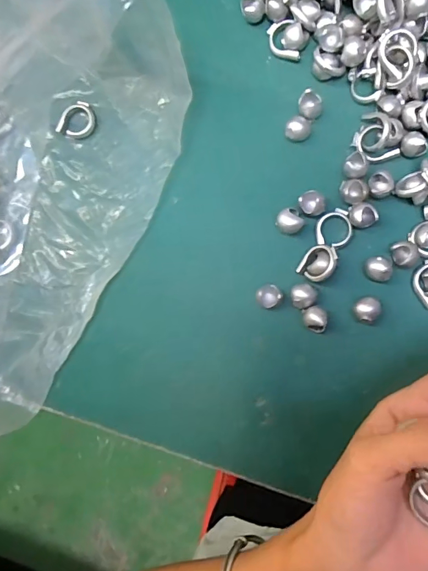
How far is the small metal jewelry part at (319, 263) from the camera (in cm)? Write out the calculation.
Endpoints: (330, 245), (310, 281)
Physical span ~ 2.5 cm
Span in pixels = sqrt((330 - 310)**2 + (281 - 245)**2) = 41 px
Focal length ~ 440 px
Distance = focal length * physical span / span in pixels = 440 * 2.5 / 41 = 26.8 cm
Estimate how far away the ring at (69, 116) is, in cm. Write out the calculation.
Endpoints: (56, 125), (97, 125)
Physical span ~ 2.8 cm
Span in pixels = 97 - 56 = 41 px
Distance = focal length * physical span / span in pixels = 440 * 2.8 / 41 = 30.0 cm
